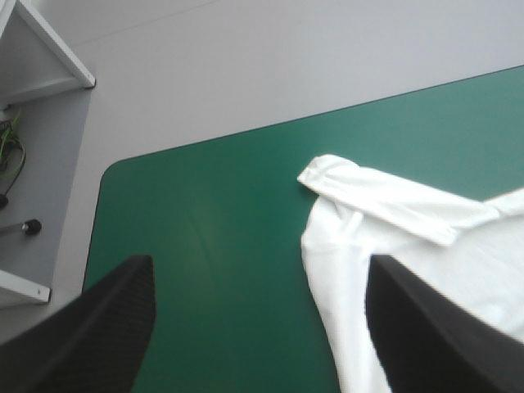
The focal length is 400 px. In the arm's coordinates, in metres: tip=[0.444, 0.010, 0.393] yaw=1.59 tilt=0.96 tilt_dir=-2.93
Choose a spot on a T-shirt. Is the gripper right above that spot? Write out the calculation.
T-shirt: pixel (461, 243)
Going straight down, the gripper lands at: (355, 388)
Error right in the picture: about 0.124 m
Error up in the picture: about 0.126 m
Picture right, in the arm's axes = (cos(yaw), sin(yaw)) = (cos(1.59), sin(1.59)) = (-0.019, 1.000)
Picture up, in the arm's axes = (-sin(yaw), cos(yaw)) = (-1.000, -0.019)
Move = error right * picture right + error up * picture up = 0.124 * (-0.019, 1.000) + 0.126 * (-1.000, -0.019) = (-0.128, 0.122) m
Target = tip + move = (0.444, 0.010) + (-0.128, 0.122) = (0.316, 0.132) m
Length of the move = sqrt((-0.128)^2 + 0.122^2) = 0.177 m
Lined up (within 0.02 m)? 0.177 >= 0.02, so no
